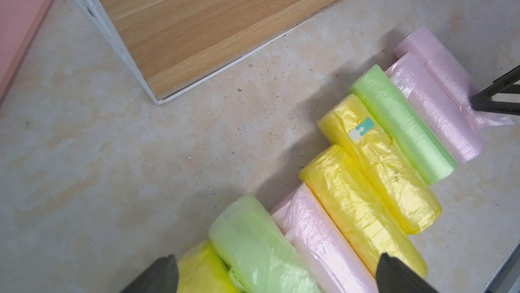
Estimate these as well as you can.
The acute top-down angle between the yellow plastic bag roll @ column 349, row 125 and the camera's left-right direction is 52 deg.
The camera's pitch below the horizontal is 77 deg.
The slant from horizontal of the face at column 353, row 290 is 3 deg.
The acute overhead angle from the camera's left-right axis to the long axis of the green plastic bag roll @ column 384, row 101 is 51 deg.
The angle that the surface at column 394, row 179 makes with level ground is 9 deg.
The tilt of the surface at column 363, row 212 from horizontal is 8 deg.
